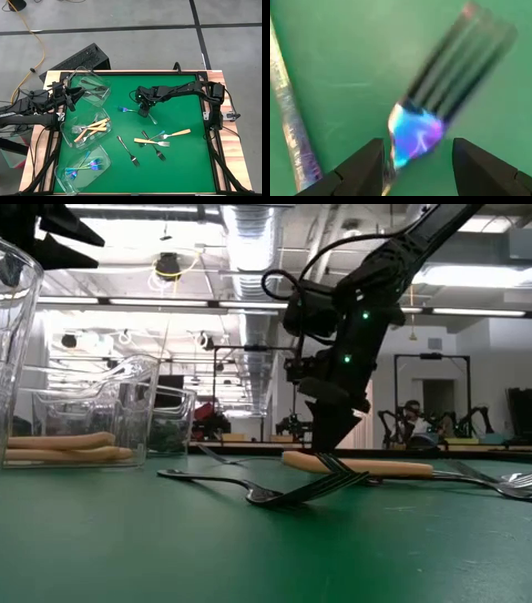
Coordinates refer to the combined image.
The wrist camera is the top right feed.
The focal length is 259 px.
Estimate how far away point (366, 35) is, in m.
0.127
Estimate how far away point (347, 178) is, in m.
0.069
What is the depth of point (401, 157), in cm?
12.3
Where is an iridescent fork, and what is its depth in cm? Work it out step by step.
Position in the image: (412, 134)
Edges: (410, 86), (453, 117)
Size in pixels = √((453 − 410)² + (117 − 86)²) = 53 px
Physical size ≈ 2.5 cm
Depth = focal length × physical size ÷ size in pixels = 259 × 2.5 ÷ 53 = 12.2 cm
